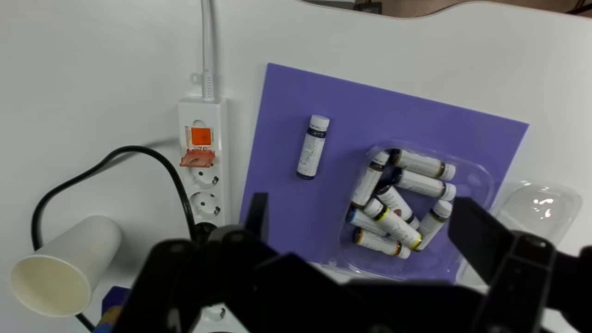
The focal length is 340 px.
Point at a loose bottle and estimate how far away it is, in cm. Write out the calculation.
Position in the image: (312, 150)
Edge pixels: (304, 178), (321, 115)
Apparent size = √((321 - 304)² + (178 - 115)²) = 65 px
True size ≈ 8.2 cm
Depth = focal length × true size / apparent size = 340 × 8.2 / 65 = 42.9 cm
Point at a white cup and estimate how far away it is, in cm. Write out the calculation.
Position in the image: (100, 245)
Edge pixels: (53, 239), (91, 299)
Apparent size = √((91 - 53)² + (299 - 239)²) = 71 px
True size ≈ 8.4 cm
Depth = focal length × true size / apparent size = 340 × 8.4 / 71 = 40.2 cm
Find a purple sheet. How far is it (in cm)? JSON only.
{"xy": [287, 222], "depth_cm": 47.4}
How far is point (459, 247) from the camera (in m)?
0.154
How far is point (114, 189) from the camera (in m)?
0.454
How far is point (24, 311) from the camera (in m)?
0.537
